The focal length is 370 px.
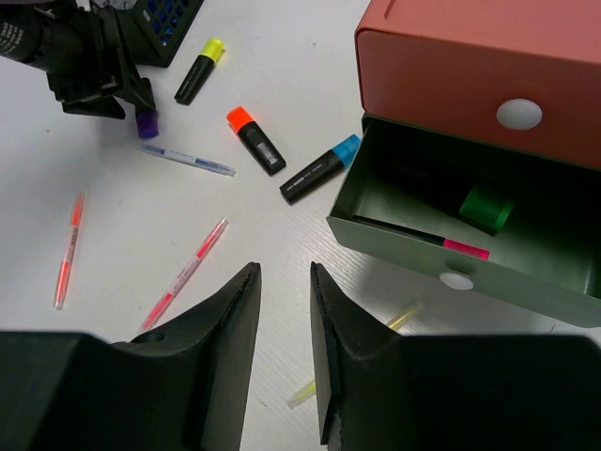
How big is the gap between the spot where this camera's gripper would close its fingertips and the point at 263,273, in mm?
244

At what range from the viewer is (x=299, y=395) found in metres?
0.34

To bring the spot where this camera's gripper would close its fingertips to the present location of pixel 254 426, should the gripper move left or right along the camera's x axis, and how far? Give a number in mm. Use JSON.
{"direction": "left", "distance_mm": 37}

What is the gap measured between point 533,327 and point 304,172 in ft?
0.87

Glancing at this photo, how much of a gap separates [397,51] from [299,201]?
0.23 m

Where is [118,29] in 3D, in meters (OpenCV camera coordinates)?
(-0.208, -0.230, 0.415)

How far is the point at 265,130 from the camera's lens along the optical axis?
459 millimetres

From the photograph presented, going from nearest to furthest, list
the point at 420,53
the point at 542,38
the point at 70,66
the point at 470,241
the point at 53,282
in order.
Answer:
the point at 542,38
the point at 420,53
the point at 470,241
the point at 70,66
the point at 53,282

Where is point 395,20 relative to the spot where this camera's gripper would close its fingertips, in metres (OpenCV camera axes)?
(0.056, -0.126, 0.040)

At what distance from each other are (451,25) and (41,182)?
542 millimetres

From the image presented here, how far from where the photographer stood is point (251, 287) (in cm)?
12.2

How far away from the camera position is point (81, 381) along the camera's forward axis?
3.5 cm

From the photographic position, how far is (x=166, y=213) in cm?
44.2

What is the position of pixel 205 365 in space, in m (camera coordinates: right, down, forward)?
(-0.017, 0.024, 0.066)

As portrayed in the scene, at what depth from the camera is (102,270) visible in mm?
431

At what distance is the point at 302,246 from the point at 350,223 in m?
0.15

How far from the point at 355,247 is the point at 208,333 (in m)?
0.22

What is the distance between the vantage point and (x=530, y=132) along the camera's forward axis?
0.21 m

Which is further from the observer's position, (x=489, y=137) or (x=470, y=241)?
(x=470, y=241)

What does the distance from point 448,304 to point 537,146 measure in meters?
0.17

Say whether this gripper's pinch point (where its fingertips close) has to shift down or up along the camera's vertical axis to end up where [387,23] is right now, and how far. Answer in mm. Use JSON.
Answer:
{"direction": "up", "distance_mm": 124}

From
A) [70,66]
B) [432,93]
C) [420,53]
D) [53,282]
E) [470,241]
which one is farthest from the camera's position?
[53,282]

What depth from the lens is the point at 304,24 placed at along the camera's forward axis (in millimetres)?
516

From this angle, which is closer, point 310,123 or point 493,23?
point 493,23

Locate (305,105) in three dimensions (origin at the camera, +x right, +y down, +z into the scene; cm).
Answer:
(0.6, -15.7, 46.1)

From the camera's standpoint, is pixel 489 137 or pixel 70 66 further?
pixel 70 66

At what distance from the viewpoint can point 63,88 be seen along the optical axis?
1.344ft
